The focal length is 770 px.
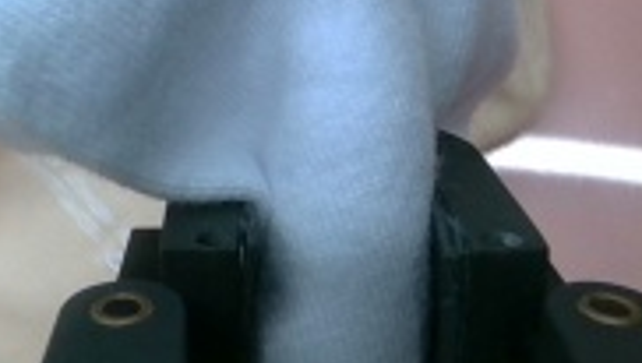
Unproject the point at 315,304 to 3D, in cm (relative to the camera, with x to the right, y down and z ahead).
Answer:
(-0.1, 1.3, 8.2)

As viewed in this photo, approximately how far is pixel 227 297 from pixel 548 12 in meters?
0.113

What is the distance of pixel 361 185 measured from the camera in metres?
0.081

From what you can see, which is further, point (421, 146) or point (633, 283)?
point (633, 283)

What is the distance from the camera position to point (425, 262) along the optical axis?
0.083 metres

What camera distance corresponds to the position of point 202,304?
0.077 m

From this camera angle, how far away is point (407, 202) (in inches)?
3.25

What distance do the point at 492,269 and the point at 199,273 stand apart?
2.8 centimetres

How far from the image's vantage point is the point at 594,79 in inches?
6.25

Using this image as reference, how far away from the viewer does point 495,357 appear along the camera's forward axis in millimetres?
77

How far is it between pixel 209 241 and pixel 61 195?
0.099 m

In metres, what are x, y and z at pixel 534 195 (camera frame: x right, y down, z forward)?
(0.042, 0.003, 0.156)

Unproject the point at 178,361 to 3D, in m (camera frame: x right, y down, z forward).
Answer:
(-0.012, 0.015, 0.065)

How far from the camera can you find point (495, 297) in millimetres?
76

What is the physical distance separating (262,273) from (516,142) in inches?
3.48

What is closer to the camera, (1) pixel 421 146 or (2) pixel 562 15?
(1) pixel 421 146

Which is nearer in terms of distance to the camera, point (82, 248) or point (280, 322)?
point (280, 322)

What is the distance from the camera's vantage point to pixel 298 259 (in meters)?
0.083

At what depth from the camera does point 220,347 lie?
0.078m

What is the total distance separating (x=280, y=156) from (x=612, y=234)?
0.092 m
